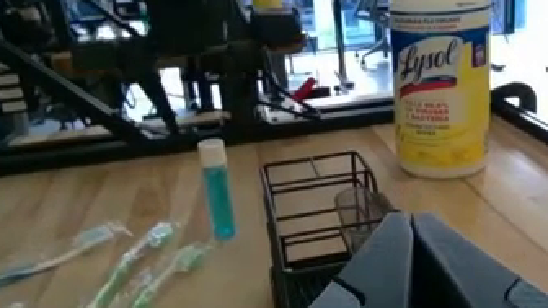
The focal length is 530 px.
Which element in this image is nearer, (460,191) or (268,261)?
(268,261)

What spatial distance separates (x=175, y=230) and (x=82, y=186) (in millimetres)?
197

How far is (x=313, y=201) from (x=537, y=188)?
232 mm

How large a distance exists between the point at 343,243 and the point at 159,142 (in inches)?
14.38

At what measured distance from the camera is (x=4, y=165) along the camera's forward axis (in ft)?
2.456

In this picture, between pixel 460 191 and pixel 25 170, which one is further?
pixel 25 170

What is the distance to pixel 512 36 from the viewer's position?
4.445 m

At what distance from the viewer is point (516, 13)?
4398mm

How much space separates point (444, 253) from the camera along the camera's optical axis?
3.24 inches

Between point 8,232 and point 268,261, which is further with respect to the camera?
point 8,232

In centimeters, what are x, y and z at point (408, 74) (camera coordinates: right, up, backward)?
(14.0, 8.3, -53.6)

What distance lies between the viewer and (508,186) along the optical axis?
0.523 m

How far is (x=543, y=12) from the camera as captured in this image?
14.293 feet

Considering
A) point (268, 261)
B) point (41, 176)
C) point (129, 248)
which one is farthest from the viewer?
point (41, 176)

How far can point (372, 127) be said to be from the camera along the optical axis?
742mm

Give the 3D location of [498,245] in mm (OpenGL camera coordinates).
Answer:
(192, -79, -431)

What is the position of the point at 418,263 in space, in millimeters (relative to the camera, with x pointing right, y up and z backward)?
(24, -18, -87)

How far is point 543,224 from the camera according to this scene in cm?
44.7

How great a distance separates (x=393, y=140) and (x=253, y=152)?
184 millimetres

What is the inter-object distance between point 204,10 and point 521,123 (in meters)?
0.455

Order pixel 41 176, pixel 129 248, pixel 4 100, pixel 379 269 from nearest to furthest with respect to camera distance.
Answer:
pixel 379 269 → pixel 129 248 → pixel 41 176 → pixel 4 100

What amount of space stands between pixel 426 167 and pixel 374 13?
12.307ft

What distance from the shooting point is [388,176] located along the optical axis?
0.585 m
